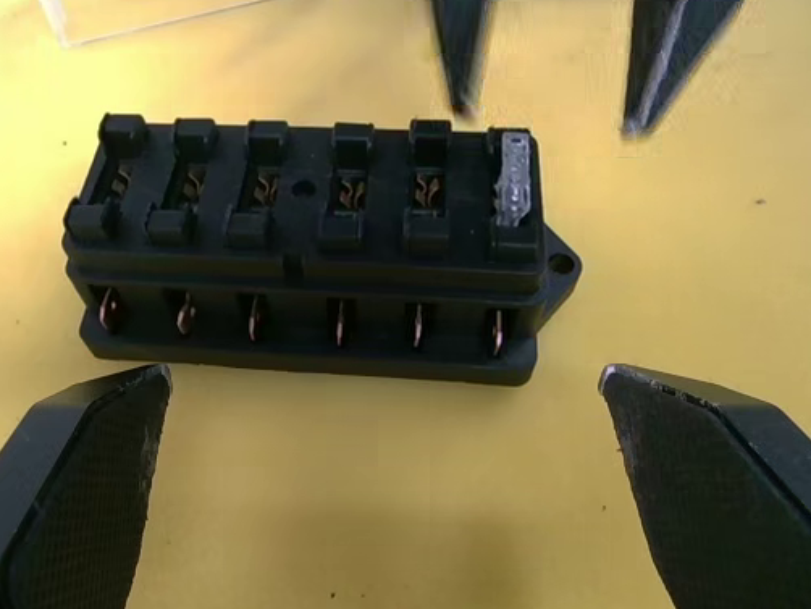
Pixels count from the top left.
Prompt: How wide does the black fuse box measure?
Response: 54 millimetres.

Prompt: How much does the black fuse box measure along its longest side?
Response: 114 millimetres.

